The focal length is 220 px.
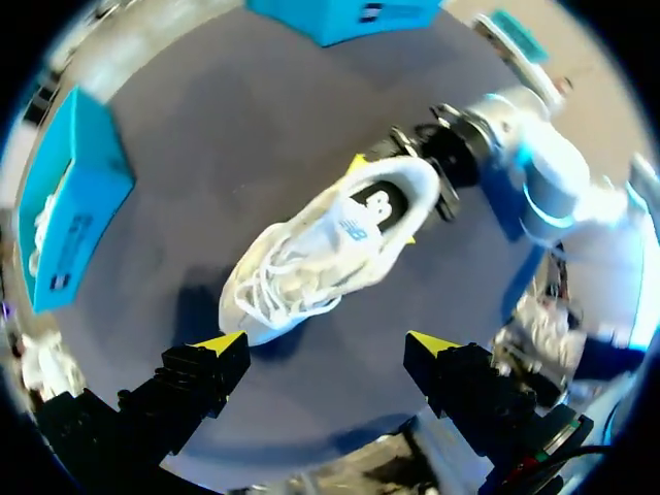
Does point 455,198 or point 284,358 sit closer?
point 455,198

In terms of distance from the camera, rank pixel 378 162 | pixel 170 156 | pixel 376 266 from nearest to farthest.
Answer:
pixel 376 266 → pixel 378 162 → pixel 170 156

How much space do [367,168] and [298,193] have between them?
10.6 cm

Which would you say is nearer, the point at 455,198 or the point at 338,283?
the point at 338,283

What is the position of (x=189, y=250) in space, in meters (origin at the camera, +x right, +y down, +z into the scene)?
(-0.192, -0.003, 0.258)

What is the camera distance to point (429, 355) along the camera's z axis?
7.9 centimetres

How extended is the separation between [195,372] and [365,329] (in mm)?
262

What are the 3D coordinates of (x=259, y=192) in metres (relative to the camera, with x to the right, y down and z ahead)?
(-0.090, -0.078, 0.267)

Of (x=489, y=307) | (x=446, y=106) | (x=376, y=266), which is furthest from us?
(x=489, y=307)

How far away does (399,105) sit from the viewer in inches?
11.26

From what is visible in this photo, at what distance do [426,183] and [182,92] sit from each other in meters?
0.414

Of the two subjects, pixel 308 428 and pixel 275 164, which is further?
pixel 308 428

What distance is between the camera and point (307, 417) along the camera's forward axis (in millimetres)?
290

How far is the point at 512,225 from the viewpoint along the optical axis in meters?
0.325

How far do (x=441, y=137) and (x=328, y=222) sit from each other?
156mm

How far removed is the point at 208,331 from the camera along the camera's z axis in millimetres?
266

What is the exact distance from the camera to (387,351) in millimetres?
299

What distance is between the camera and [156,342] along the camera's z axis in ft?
0.834

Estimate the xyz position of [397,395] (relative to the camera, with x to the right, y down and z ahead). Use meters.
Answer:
(0.120, 0.249, 0.307)

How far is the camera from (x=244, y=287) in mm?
199

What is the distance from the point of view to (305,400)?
0.288 meters

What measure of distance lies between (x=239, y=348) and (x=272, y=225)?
7.35 inches

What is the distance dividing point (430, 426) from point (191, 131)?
0.980m
